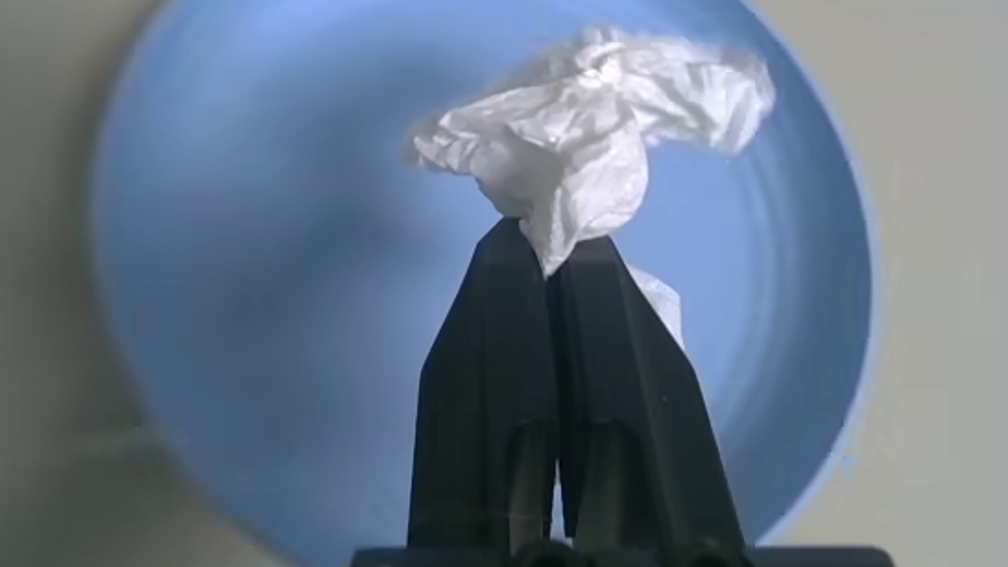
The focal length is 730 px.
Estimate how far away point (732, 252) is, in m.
0.215
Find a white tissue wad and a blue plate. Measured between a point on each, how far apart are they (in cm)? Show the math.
White tissue wad: at (593, 133), depth ≈ 11.8 cm
Blue plate: at (270, 265), depth ≈ 18.2 cm
Offset in the image plane ≈ 7.6 cm
Depth offset = 18.2 - 11.8 = 6.4 cm
Total distance = sqrt(offset in the image plane^2 + depth offset^2) = sqrt(7.6^2 + 6.4^2) = 9.9 cm
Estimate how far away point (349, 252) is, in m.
0.190
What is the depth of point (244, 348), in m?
0.172
